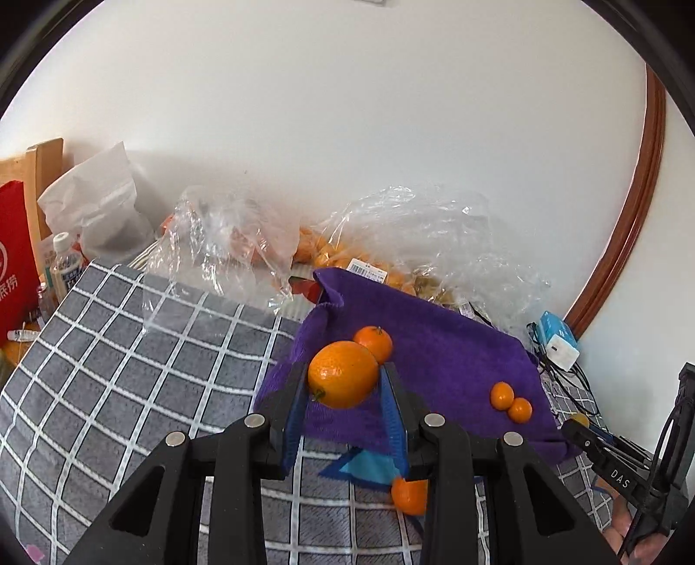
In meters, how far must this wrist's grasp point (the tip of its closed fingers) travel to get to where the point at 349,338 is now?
0.164

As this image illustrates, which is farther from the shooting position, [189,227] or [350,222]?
[350,222]

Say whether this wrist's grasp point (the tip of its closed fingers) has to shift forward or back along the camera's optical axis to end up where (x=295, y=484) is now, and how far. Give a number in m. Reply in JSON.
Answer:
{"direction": "forward", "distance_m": 0.026}

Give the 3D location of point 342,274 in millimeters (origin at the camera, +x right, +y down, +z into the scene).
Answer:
(0, -35, 339)

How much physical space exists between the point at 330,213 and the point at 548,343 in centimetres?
51.1

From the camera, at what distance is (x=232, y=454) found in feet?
0.193

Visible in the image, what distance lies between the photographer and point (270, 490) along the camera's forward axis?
144 mm

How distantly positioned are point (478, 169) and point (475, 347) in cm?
31.2

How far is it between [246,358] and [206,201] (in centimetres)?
21.1

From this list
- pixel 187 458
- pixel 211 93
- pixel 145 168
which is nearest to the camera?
pixel 187 458

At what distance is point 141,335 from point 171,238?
0.381 ft

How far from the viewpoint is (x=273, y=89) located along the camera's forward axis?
1.076 feet

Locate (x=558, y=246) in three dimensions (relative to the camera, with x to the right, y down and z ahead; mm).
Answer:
(497, -129, 459)

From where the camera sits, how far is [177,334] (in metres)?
0.218

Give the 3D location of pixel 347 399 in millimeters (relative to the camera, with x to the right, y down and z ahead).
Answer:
(2, 39, 101)

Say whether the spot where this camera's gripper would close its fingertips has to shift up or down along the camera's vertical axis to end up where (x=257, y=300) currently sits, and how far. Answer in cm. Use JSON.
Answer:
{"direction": "up", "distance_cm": 3.6}

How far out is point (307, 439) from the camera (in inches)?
7.48

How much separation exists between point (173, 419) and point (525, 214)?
628 mm

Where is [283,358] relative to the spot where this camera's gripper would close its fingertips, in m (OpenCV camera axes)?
(-0.054, 0.017, 0.107)

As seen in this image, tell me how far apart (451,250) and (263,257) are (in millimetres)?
315

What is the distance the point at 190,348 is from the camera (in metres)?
0.213

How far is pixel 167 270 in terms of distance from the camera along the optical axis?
247mm

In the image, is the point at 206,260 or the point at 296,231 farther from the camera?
the point at 296,231

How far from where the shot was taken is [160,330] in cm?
21.2

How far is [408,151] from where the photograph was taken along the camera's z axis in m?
0.387

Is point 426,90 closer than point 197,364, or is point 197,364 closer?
point 197,364

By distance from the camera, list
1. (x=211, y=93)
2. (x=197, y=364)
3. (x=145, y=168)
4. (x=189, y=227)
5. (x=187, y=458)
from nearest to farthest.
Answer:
(x=187, y=458)
(x=197, y=364)
(x=189, y=227)
(x=211, y=93)
(x=145, y=168)
